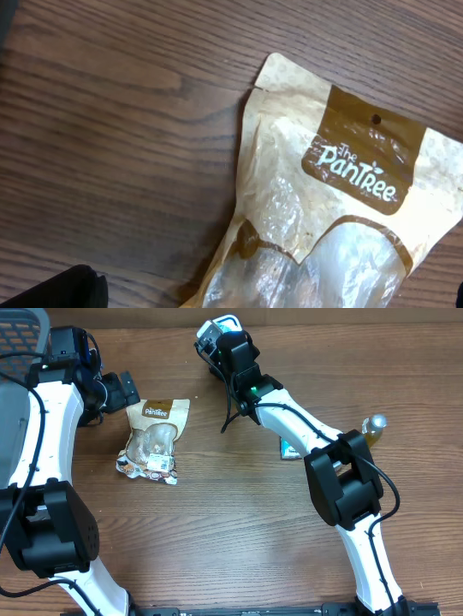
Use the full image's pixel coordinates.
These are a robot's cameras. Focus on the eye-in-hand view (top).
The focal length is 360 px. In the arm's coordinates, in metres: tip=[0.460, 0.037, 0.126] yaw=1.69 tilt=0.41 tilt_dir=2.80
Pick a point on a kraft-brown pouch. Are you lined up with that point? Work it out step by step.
Kraft-brown pouch: at (356, 204)
Where the gripper would land: (228, 196)
Offset right in the image ≈ 0.074 m
Offset up in the image ≈ -0.002 m
Image right, in the arm's axes = (cos(yaw), sin(yaw)) = (cos(1.69), sin(1.69)) = (-0.119, 0.993)
Image up, in the arm's axes = (-sin(yaw), cos(yaw)) = (-0.993, -0.119)
Move = offset right × image right + offset up × image up = 0.074 × (-0.119, 0.993) + (-0.002) × (-0.993, -0.119) = (-0.007, 0.074) m
New position = tip + move = (0.460, 0.037) + (-0.007, 0.074) = (0.453, 0.111) m
Distance to move = √((-0.007)² + 0.074²) = 0.074 m
Lined up (within 0.02 m)? 0.074 ≥ 0.02, so no
